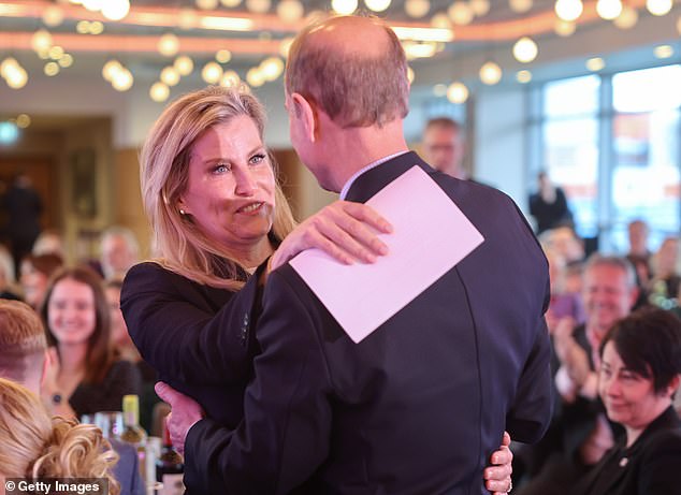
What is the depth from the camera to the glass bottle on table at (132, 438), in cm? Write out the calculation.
Opposite edges: (126, 395), (144, 483)
Real span across the line of sight ≈ 29.1 cm
Span in pixels = sqrt((144 - 126)^2 + (483 - 395)^2) = 90 px
Focal length ≈ 1010 px
Depth = focal length * real span / span in pixels = 1010 * 29.1 / 90 = 326.6 cm
